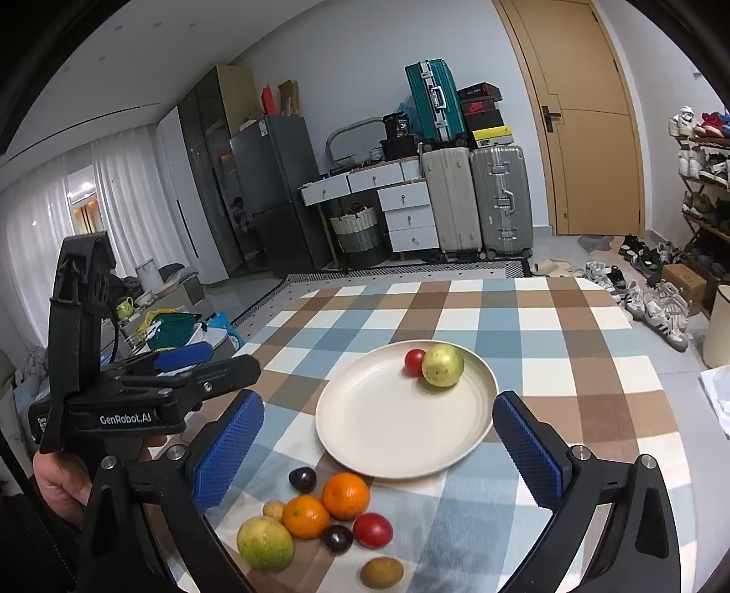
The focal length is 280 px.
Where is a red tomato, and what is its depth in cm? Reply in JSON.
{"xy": [414, 362], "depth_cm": 32.9}
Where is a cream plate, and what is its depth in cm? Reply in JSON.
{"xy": [388, 429], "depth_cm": 27.9}
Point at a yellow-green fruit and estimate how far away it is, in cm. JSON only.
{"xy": [442, 366], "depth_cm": 28.4}
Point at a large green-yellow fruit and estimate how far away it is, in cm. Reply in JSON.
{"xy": [264, 543], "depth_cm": 14.6}
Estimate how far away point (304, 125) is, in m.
2.048
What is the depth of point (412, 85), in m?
1.329
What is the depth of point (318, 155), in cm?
221.6
